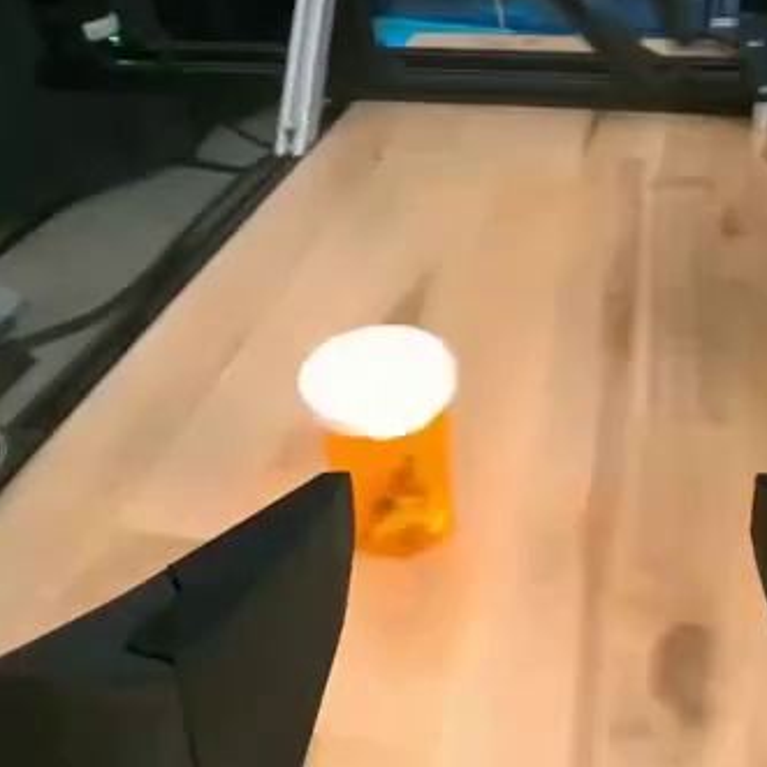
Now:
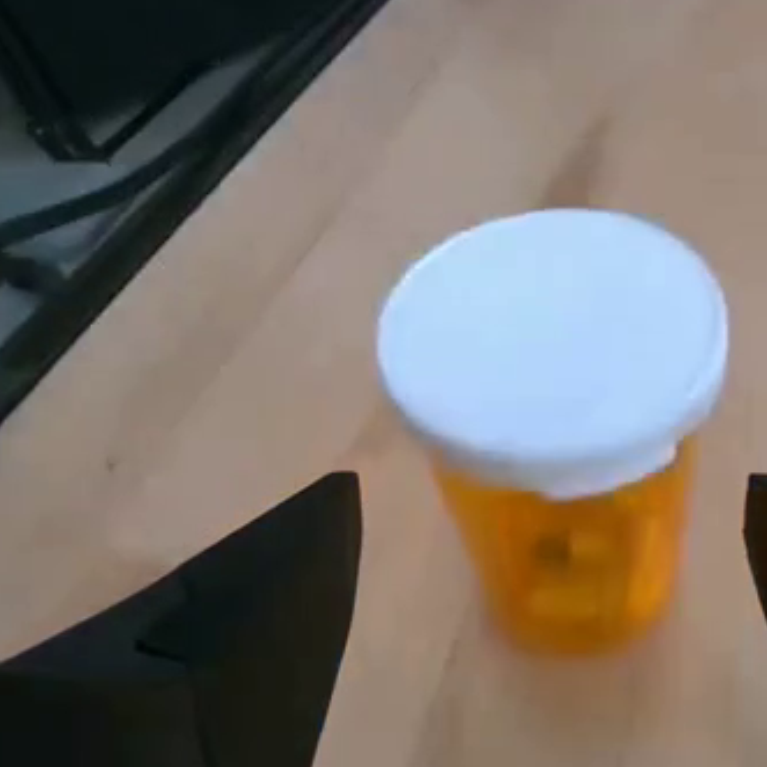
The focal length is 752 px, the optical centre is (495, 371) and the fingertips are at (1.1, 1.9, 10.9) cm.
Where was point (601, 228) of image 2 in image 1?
[408, 335]
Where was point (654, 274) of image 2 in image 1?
[428, 360]
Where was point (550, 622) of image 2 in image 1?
[385, 533]
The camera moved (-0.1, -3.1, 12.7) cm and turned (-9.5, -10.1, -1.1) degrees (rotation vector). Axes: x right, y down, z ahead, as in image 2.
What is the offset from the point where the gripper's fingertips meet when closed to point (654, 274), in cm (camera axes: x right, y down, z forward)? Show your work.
Same point in image 1: (428, 360)
Lens distortion: small
Corrected for the turn = (428, 360) rotated by (9.5, 10.1, 1.1) degrees = (563, 233)
Shift in x = 563 - 654 = -91 px
Pixels from centre = 563 - 495 = 68 px
Depth = (focal length * move right - pixels from centre * move ahead) / shift = (752 * (-0.1) - 68 * 12.7) / (-91) = (-75.2 - 863.6) / (-91) = -938.8 / (-91) = 10.3 cm
Right of the camera = (x - centre x) * depth / focal length = (654 - 495) * 10.3 / 752 = 2.2 cm
Down from the camera = (y - centre y) * depth / focal length = (274 - 371) * 10.3 / 752 = -1.3 cm
Offset = (right, down, depth) - fingertips = (2.2, -1.3, 10.3) - (1.1, 1.9, 10.9) = (1.1, -3.2, -0.6) cm
Between the fingers? no
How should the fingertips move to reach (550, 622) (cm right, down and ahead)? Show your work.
Same point in image 1: (385, 533)
Lens distortion: small
Corrected for the turn = (385, 533) rotated by (9.5, 10.1, 1.1) degrees = (518, 404)
Shift in y = 404 - 622 = -218 px
Pixels from centre = 404 - 371 = 33 px
Depth = (focal length * move down - pixels from centre * move ahead) / shift = (752 * (-3.1) - 33 * 12.7) / (-218) = (-2331.2 - 419.1) / (-218) = -2750.3 / (-218) = 12.6 cm
Right of the camera = (x - centre x) * depth / focal length = (550 - 495) * 12.6 / 752 = 0.9 cm
Down from the camera = (y - centre y) * depth / focal length = (622 - 371) * 12.6 / 752 = 4.2 cm
Offset = (right, down, depth) - fingertips = (0.9, 4.2, 12.6) - (1.1, 1.9, 10.9) = (-0.2, 2.3, 1.7) cm
Between the fingers? no
